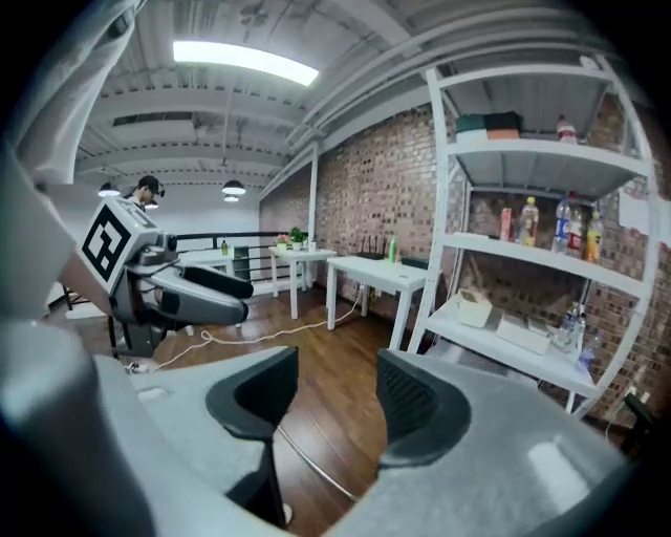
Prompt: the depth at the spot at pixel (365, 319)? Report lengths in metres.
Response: 1.80

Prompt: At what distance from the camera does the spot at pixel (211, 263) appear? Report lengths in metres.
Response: 1.18

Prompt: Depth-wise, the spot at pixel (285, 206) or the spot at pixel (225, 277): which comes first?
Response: spot at pixel (225, 277)

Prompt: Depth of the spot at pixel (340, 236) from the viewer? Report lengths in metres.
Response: 2.18

